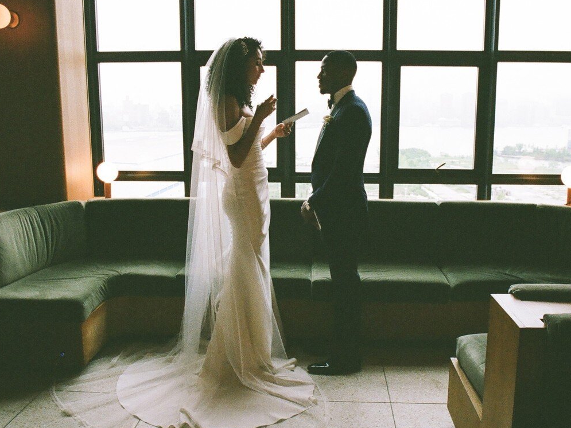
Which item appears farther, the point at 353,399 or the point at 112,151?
the point at 112,151

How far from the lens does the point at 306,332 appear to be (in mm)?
3685

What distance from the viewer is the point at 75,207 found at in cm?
419

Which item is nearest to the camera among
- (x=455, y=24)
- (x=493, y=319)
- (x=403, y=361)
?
(x=493, y=319)

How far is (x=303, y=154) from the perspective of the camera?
4647 mm

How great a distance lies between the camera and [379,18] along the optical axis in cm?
444

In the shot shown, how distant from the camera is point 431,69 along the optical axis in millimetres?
4500

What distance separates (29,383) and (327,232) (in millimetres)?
1985

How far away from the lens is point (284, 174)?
4.63 meters

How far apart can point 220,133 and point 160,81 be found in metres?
2.07

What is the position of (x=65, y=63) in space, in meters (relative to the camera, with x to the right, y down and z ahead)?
(-1.76, -1.19, 4.27)

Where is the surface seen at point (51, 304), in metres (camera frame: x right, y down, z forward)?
(-1.39, 0.55, 3.16)

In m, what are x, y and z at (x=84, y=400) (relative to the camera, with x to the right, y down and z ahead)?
(-1.10, 1.03, 2.88)

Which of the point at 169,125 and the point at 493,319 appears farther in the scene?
the point at 169,125

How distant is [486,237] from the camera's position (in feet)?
13.2

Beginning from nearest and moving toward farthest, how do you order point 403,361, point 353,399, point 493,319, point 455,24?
point 493,319 → point 353,399 → point 403,361 → point 455,24

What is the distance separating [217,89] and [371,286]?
5.27 ft

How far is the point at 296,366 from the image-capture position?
3.26 meters

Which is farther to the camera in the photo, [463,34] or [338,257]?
[463,34]

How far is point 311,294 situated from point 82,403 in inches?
60.0

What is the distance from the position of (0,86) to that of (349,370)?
3412mm

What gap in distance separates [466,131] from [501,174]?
0.49m

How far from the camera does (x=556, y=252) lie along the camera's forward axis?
3.89 meters
